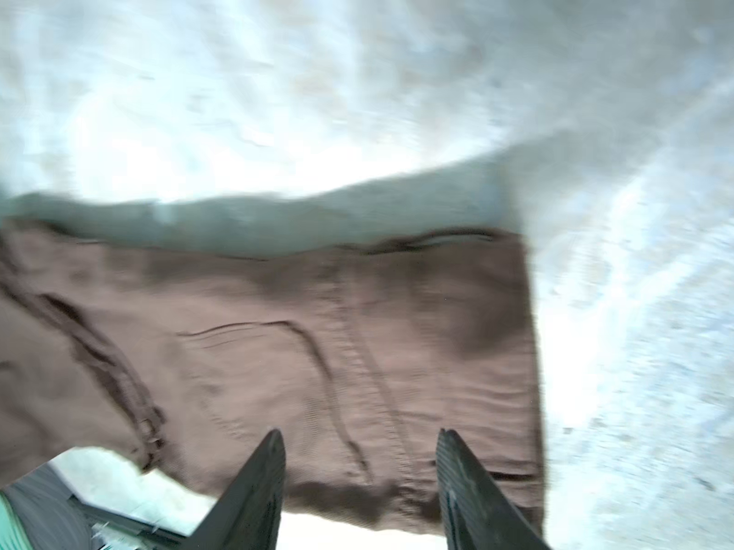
**Looking at this photo, what's the depth of the spot at pixel (357, 196)?
A. 52.7 cm
B. 14.0 cm
C. 27.2 cm**
B

**Depth of the spot at pixel (719, 311) from the viewer?
A. 11.6 cm
B. 21.9 cm**
A

**Please give distance of the spot at pixel (713, 154) from the spot at pixel (357, 196).
A. 6.6 cm
B. 3.6 cm
C. 11.9 cm**
C

**What's the camera's distance to the spot at pixel (251, 23)?
A. 22.7 cm
B. 12.2 cm**
B

**What's the distance from my viewpoint to the spot at pixel (713, 154)?
A. 1.5 cm
B. 5.2 cm
C. 2.8 cm
D. 9.8 cm**
D

